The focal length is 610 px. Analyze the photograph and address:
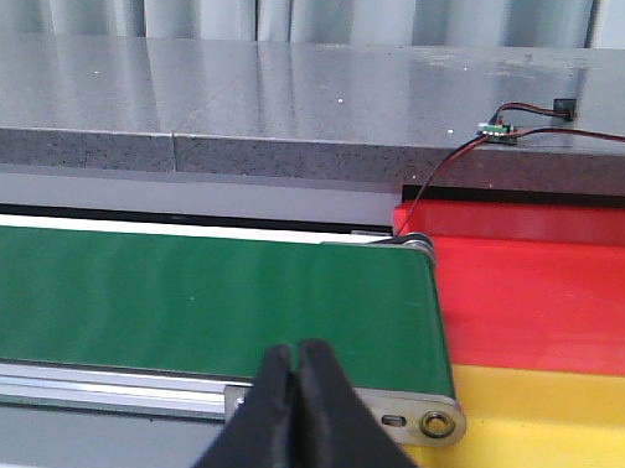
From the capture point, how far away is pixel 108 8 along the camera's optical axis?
111.9 centimetres

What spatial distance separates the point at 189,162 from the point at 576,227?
0.37m

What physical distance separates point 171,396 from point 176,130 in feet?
1.14

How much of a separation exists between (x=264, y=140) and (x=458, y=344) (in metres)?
0.26

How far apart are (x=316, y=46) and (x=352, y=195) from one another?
52.1 centimetres

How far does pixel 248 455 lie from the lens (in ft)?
0.25

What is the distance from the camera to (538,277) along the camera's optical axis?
20.74 inches

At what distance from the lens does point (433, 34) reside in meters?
1.10

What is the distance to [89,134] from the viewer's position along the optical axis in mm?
589

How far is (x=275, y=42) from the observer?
1.07 meters

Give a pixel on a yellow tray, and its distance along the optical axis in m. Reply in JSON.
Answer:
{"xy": [567, 450], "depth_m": 0.354}

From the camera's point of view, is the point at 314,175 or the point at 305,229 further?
the point at 305,229

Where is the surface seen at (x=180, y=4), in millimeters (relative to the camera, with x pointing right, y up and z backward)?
(-242, 421, -1109)

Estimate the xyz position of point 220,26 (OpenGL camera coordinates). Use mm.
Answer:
(-166, 374, -1093)

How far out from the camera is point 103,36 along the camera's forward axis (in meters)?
1.12

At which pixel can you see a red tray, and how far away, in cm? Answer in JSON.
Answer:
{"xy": [567, 294], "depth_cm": 50.5}

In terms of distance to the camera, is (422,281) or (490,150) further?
(490,150)

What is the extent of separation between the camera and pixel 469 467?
34.1 centimetres

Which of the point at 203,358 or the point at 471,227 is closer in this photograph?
the point at 203,358
